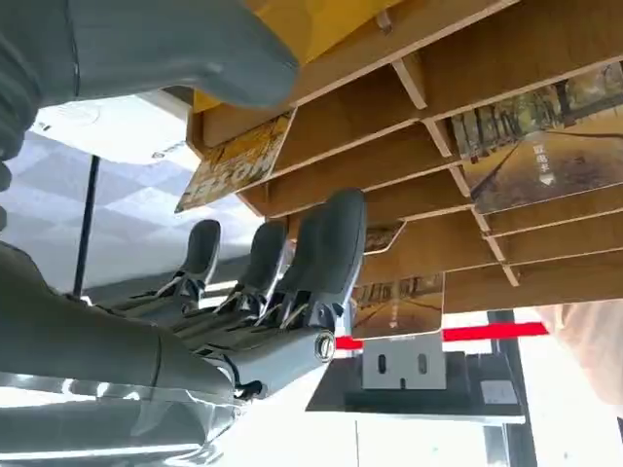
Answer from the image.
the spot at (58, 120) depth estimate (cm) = 23.7
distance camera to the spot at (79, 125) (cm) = 24.4
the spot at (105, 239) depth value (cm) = 317.6
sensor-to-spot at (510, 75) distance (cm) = 14.4
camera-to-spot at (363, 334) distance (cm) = 24.5
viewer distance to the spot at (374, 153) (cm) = 19.7
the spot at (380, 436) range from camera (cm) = 349.1
